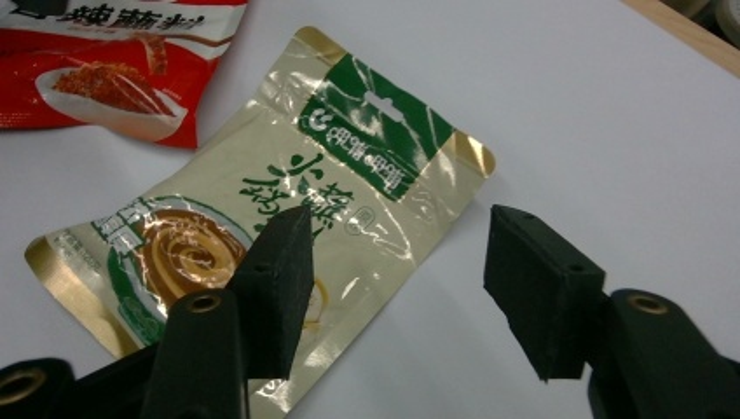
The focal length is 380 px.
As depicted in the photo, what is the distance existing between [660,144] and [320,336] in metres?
0.241

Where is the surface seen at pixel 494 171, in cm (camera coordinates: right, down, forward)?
(7.0, -2.1, 21.2)

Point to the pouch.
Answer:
(262, 217)

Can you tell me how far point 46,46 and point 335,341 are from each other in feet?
0.711

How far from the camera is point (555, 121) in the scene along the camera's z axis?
0.239 meters

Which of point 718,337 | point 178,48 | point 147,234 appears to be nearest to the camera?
point 147,234

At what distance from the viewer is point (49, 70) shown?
0.186 metres

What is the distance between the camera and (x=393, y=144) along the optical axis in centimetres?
19.0

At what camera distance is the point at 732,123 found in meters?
0.257

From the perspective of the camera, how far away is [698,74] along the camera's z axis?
28.3cm

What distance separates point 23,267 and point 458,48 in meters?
0.273

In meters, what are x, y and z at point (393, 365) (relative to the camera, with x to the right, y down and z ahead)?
(0.010, 0.063, 0.153)

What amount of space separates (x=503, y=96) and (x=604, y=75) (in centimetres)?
8.8

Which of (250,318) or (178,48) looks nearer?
(250,318)

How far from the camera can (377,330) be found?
0.524 feet

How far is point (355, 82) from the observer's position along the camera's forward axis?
19.7cm

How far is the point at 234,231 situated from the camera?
0.158 meters

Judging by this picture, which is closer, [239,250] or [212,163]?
[239,250]
